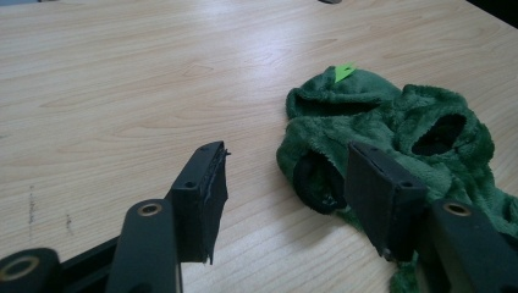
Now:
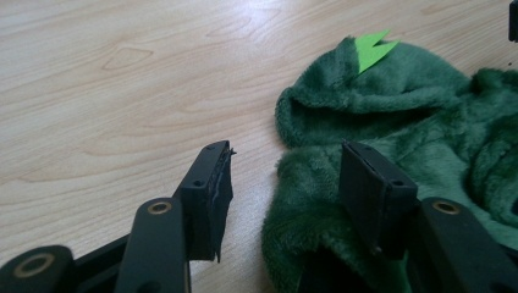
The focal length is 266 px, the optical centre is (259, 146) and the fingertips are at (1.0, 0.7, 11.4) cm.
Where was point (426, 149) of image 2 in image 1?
[371, 122]
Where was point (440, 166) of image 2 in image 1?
[378, 131]
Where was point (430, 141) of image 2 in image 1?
[373, 119]
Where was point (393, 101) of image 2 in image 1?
[352, 96]
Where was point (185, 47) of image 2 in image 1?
[232, 66]
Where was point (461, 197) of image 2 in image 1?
[388, 146]
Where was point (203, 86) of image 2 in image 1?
[242, 88]
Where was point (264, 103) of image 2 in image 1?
[278, 100]
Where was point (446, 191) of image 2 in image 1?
[380, 143]
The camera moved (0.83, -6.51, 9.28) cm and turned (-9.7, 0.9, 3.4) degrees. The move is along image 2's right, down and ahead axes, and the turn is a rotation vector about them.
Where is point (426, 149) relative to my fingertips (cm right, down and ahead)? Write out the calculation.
Match in image 1: (371, 122)
Lens distortion: small
With the camera's turn undone = (371, 122) rotated by (9.7, -0.9, -3.4) degrees = (367, 69)
Disparity in y = 69 - 149 = -80 px
Pixels from centre = 69 - 146 = -77 px
Depth = (focal length · move down - pixels from centre · move ahead) / disparity = (266 · (-6.51) - (-77) · 9.28) / (-80) = (-1731.66 - (-714.56)) / (-80) = -1017.1 / (-80) = 12.7 cm
Right of the camera = (x - centre x) · depth / focal length = (426 - 259) · 12.7 / 266 = 8.0 cm
Down from the camera = (y - centre y) · depth / focal length = (149 - 146) · 12.7 / 266 = 0.1 cm
Offset = (right, down, depth) - fingertips = (8.0, 0.1, 12.7) - (1.0, 0.7, 11.4) = (7.0, -0.6, 1.3) cm
Between the fingers? no
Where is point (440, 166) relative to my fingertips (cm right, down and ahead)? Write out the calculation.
Match in image 1: (378, 131)
Lens distortion: small
With the camera's turn undone = (378, 131) rotated by (9.7, -0.9, -3.4) degrees = (374, 78)
Disparity in y = 78 - 166 = -88 px
Pixels from centre = 78 - 146 = -68 px
Depth = (focal length · move down - pixels from centre · move ahead) / disparity = (266 · (-6.51) - (-68) · 9.28) / (-88) = (-1731.66 - (-631.04)) / (-88) = -1100.62 / (-88) = 12.5 cm
Right of the camera = (x - centre x) · depth / focal length = (440 - 259) · 12.5 / 266 = 8.5 cm
Down from the camera = (y - centre y) · depth / focal length = (166 - 146) · 12.5 / 266 = 0.9 cm
Offset = (right, down, depth) - fingertips = (8.5, 0.9, 12.5) - (1.0, 0.7, 11.4) = (7.5, 0.2, 1.1) cm
Between the fingers? no
